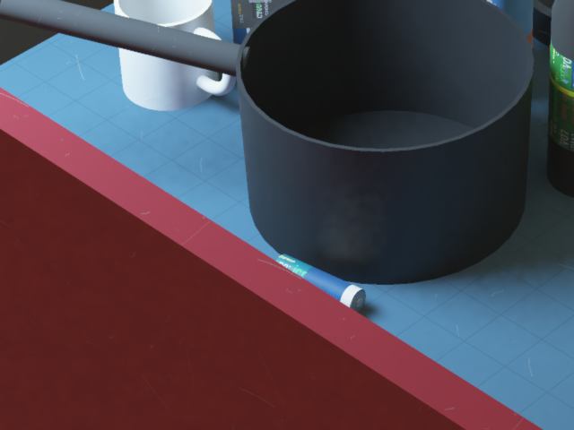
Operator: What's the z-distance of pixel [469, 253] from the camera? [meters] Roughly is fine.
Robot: 1.6
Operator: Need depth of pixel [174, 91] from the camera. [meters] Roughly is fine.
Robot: 1.8
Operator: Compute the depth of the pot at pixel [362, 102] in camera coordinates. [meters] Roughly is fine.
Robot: 1.8
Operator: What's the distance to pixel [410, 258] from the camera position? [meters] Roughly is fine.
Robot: 1.6
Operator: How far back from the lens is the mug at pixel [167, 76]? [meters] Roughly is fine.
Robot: 1.8
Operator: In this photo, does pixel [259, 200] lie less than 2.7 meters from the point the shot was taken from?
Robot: Yes
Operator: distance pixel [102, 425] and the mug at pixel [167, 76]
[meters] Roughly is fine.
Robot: 0.7
